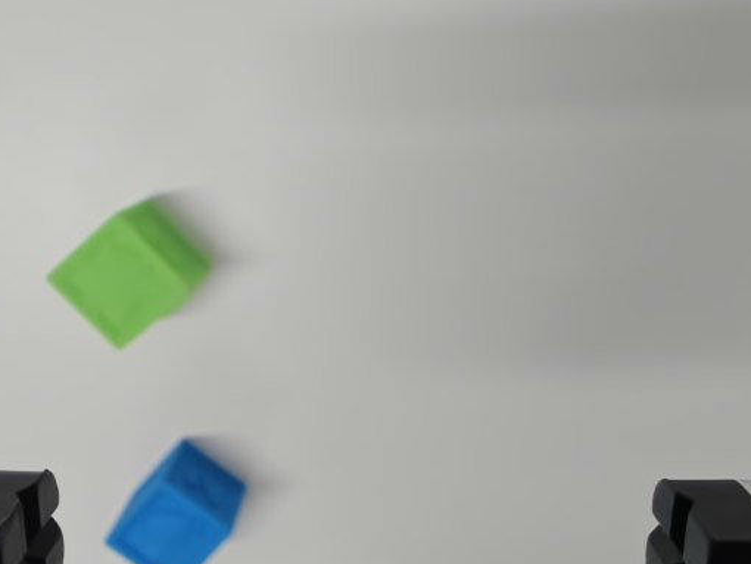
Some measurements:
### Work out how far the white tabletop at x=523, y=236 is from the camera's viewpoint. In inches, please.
17.4 inches

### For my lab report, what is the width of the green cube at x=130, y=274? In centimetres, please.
8.0 centimetres

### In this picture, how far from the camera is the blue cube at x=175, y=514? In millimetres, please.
433 millimetres

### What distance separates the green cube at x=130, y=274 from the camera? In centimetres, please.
39.8 centimetres

